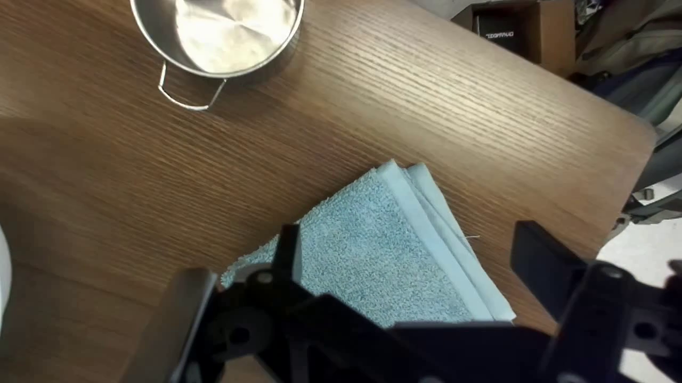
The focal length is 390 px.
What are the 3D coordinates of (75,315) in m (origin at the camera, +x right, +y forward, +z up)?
(-0.212, 0.310, -0.097)

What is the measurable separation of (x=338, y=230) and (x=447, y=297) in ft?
0.329

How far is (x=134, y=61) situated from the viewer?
28.7cm

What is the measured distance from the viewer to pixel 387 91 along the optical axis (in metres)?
0.300

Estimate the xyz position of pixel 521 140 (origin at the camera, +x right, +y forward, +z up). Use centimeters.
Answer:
(14.2, 31.2, 4.2)

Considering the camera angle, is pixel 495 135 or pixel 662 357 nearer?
pixel 662 357

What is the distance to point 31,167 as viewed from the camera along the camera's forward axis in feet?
0.957

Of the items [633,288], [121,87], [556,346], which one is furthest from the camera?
[121,87]

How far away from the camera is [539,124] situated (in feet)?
1.022

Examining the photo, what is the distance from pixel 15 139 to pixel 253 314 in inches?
11.50

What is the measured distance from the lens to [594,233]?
327 mm

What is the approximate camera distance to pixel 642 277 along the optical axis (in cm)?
118.2

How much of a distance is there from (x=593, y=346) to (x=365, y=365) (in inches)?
1.84

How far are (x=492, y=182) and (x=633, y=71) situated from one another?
0.619 metres

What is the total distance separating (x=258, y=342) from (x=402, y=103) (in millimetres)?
234

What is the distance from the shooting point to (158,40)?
24.1 centimetres

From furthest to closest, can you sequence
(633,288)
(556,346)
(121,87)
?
(121,87) > (633,288) > (556,346)

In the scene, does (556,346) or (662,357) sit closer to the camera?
(556,346)

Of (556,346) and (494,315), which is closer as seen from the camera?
(556,346)

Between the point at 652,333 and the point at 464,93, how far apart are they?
0.226 meters

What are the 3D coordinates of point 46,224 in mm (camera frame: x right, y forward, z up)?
(-226, 298, -24)

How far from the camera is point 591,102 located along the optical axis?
0.313 meters

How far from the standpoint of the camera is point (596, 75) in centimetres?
79.9
